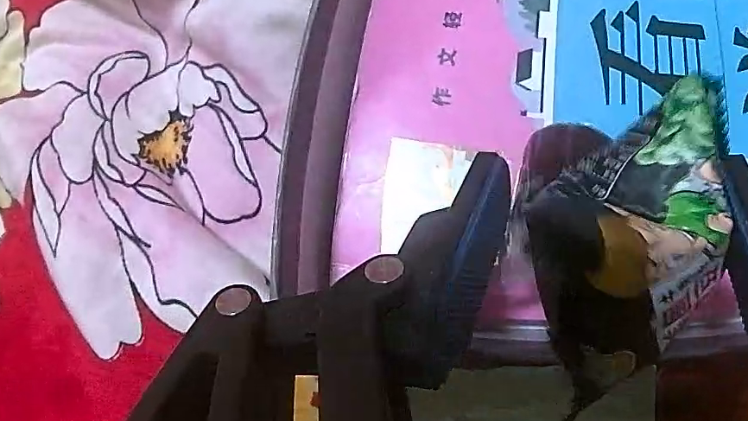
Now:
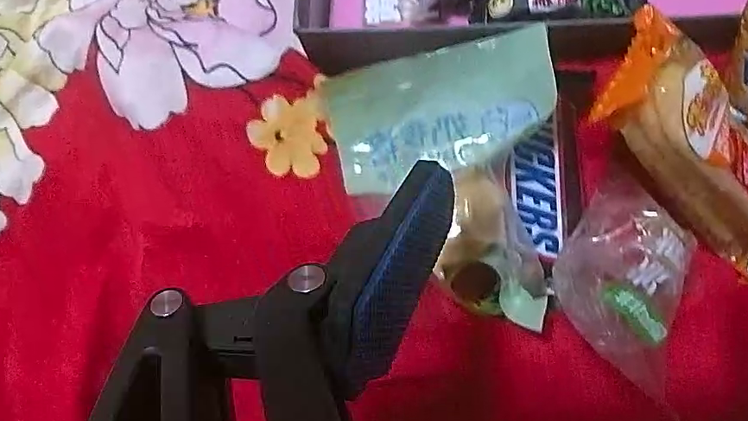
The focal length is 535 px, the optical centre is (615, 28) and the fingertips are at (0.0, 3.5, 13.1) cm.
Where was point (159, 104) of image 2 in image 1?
[105, 323]
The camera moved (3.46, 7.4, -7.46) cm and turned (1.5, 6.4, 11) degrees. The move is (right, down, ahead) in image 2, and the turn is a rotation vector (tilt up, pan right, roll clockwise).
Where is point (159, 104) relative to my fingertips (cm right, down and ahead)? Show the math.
Same point in image 1: (105, 323)
Lens distortion: too large to triangulate
Depth by eye ≈ 13.0 cm
Right of the camera ≈ -15.4 cm
Down from the camera ≈ 2.5 cm
Offset = (right, down, depth) − fingertips = (-15.4, 2.5, 13.0) − (0.0, 3.5, 13.1) = (-15.4, -1.0, -0.1) cm
Between the fingers? no
